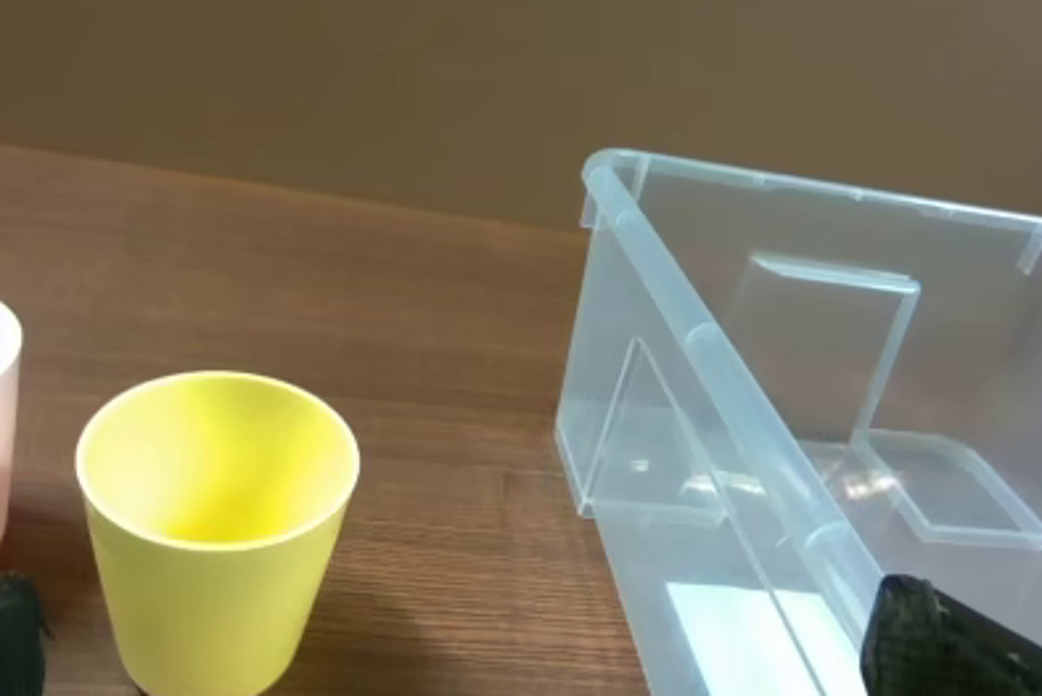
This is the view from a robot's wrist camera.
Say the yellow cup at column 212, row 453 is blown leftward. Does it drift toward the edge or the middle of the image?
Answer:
the edge
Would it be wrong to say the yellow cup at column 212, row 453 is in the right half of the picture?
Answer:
yes
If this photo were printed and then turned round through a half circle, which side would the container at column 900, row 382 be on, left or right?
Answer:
left
